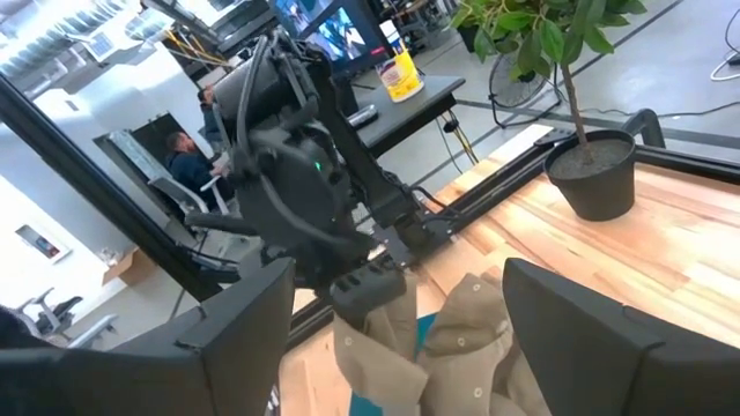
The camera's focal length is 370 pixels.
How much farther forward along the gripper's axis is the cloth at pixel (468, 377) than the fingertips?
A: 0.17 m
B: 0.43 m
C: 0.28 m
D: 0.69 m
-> A
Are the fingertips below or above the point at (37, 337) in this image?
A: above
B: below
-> A
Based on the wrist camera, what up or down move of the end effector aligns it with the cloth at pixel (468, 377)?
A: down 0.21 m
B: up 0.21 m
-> A
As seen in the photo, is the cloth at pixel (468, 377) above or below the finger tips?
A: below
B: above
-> A
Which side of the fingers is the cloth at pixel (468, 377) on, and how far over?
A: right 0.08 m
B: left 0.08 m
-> A
